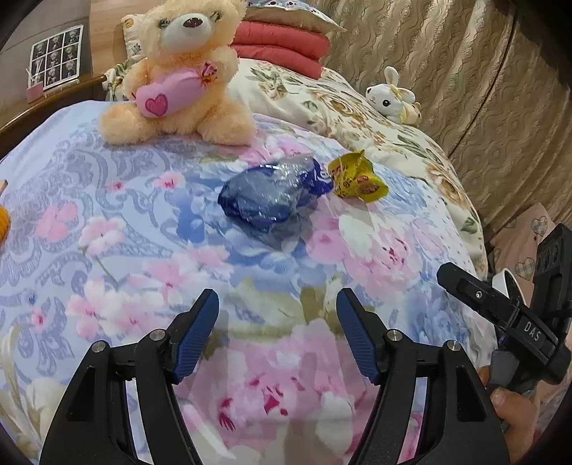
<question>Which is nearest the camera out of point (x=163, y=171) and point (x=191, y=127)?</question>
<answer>Point (x=163, y=171)</answer>
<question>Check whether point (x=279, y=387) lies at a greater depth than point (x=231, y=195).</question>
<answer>No</answer>
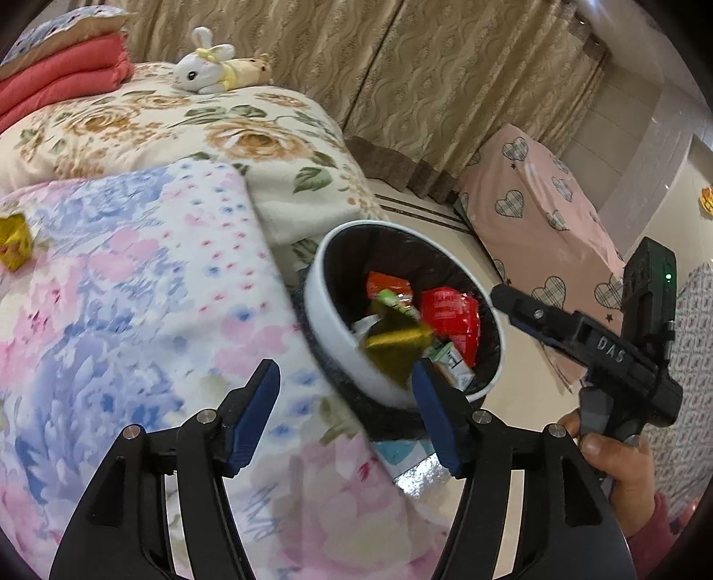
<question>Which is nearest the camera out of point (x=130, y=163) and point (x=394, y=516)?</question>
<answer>Point (x=394, y=516)</answer>
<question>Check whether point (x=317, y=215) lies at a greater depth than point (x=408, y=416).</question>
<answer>Yes</answer>
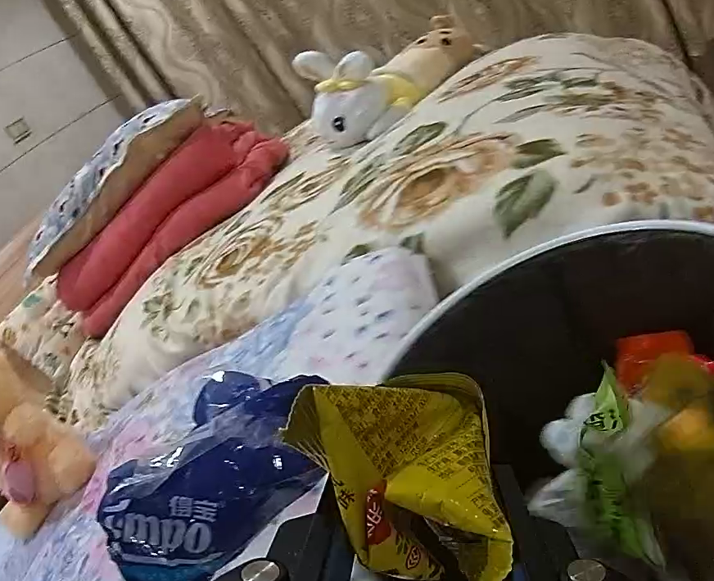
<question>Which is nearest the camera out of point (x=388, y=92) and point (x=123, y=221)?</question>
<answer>Point (x=388, y=92)</answer>
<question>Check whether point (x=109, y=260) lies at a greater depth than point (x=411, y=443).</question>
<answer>Yes</answer>
